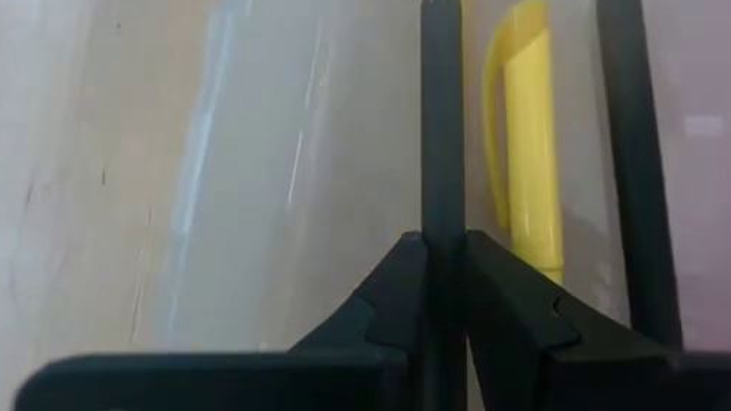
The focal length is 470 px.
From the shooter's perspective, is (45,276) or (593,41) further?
(45,276)

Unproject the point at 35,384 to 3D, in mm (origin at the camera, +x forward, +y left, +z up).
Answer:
(35, 23, -13)

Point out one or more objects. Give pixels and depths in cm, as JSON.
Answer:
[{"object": "yellow pen", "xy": [527, 142], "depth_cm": 9.2}, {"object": "black pencil", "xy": [439, 112], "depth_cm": 9.8}]

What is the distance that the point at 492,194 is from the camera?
10.4cm

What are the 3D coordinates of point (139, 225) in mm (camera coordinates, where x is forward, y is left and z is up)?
(139, 64, -5)

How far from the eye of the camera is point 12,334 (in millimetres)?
144

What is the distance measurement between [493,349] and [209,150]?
0.310 feet

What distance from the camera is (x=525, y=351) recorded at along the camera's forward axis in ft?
0.222

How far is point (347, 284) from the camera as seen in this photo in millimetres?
122

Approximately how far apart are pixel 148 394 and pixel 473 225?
0.080m

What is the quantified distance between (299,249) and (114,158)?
2.49 inches

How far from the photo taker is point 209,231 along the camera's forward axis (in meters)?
0.134

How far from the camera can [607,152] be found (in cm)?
10.3

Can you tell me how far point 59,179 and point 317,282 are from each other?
0.085 metres

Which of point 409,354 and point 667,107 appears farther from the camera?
point 667,107

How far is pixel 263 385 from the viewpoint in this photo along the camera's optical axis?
0.034m

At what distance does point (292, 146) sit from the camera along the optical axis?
5.12 inches

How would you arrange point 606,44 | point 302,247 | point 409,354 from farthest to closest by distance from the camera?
point 302,247 → point 606,44 → point 409,354
